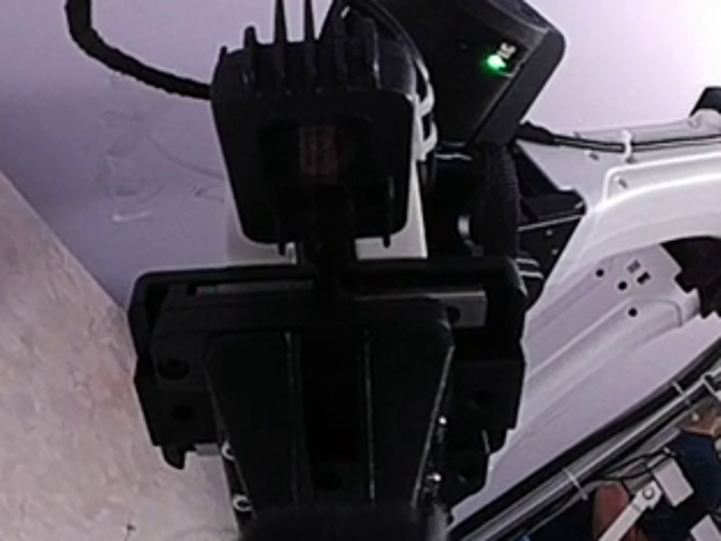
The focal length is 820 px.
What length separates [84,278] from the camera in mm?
599

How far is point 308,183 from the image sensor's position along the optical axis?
15.4 centimetres

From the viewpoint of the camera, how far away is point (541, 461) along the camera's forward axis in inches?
32.14

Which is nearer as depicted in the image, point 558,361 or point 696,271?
point 696,271

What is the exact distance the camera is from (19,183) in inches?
25.71

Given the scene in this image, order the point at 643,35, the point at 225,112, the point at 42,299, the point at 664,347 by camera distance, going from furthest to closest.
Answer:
the point at 664,347
the point at 643,35
the point at 42,299
the point at 225,112

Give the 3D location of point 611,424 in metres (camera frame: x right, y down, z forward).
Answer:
(0.263, 0.156, 0.815)

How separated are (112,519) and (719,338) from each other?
0.660m

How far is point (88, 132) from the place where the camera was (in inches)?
25.71

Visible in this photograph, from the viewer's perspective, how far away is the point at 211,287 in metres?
0.202

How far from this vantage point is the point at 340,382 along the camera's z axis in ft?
0.623

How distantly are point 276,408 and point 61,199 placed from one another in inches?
21.66

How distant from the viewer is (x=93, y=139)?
65.6cm

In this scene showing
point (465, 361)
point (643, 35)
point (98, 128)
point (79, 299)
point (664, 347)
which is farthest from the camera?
point (664, 347)

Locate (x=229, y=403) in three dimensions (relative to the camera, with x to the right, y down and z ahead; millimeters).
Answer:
(-28, 29, 174)

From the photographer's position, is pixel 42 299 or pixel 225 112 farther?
pixel 42 299

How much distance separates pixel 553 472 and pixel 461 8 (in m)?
0.662

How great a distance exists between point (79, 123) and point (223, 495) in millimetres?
328

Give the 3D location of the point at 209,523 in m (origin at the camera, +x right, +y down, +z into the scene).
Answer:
(-0.098, 0.164, 0.507)

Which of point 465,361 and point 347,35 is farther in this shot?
point 465,361

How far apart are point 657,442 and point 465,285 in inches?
27.23

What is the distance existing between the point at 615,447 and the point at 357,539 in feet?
2.630

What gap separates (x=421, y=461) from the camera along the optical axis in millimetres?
167
